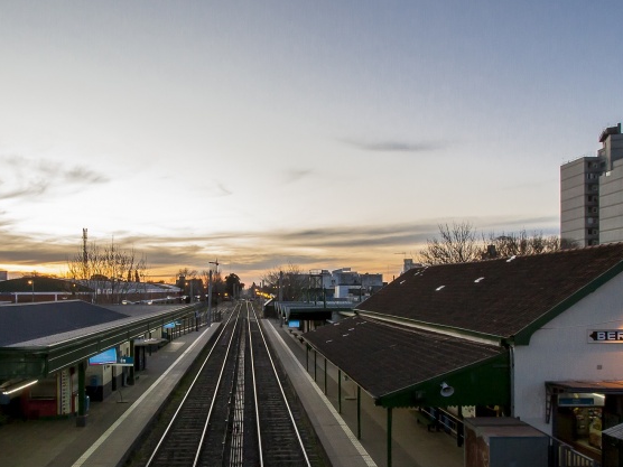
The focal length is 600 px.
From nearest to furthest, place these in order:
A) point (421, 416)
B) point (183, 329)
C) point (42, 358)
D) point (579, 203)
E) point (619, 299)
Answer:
point (42, 358)
point (619, 299)
point (421, 416)
point (579, 203)
point (183, 329)

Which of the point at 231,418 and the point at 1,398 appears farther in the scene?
the point at 231,418

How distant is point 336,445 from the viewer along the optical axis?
16.0m

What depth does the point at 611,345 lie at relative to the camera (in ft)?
43.4

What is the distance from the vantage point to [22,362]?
9.99 m

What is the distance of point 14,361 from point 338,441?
375 inches

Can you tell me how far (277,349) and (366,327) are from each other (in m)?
20.0

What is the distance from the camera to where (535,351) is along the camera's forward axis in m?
13.1

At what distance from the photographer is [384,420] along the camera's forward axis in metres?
19.7

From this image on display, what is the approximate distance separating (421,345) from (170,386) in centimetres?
1321

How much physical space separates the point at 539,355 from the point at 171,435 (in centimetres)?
1078

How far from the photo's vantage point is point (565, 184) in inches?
2134

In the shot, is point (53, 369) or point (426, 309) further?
point (426, 309)

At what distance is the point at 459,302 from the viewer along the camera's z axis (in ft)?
62.7

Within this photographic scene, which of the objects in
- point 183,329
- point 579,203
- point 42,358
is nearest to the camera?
point 42,358

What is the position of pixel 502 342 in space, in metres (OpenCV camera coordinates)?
(4.12, 2.40, 13.31)

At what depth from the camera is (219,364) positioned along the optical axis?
35078mm

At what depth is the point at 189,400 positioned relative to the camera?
2365 cm

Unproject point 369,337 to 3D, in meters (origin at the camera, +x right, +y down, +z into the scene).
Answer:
(2.06, 3.84, 21.97)

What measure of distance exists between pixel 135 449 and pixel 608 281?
1248cm

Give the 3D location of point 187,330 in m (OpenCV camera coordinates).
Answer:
(-13.63, 10.79, 64.85)

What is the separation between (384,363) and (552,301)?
4837 mm
